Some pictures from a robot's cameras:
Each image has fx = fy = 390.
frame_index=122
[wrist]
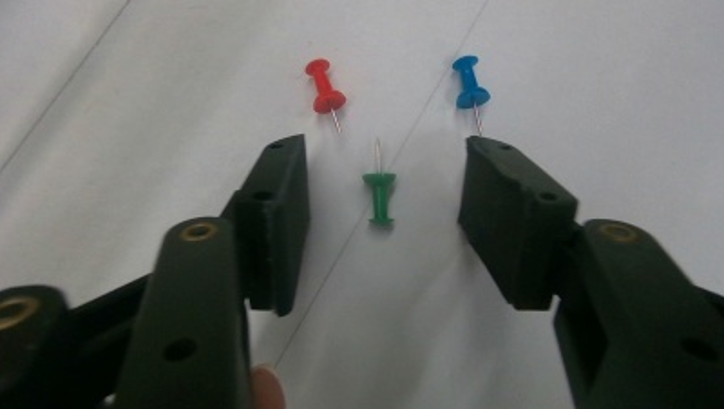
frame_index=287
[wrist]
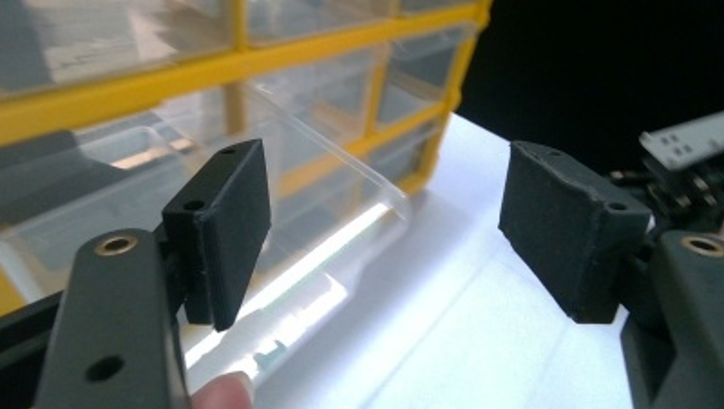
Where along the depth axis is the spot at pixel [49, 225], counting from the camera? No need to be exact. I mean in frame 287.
about 127 millimeters

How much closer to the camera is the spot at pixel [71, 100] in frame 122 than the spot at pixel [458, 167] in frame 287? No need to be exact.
426 millimeters

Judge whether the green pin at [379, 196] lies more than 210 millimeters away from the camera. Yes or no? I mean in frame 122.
no

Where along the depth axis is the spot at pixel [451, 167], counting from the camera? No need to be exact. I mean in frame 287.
about 535 millimeters

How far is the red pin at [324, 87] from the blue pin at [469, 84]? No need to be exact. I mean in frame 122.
about 41 millimeters

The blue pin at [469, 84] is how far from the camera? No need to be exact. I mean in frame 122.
about 112 millimeters

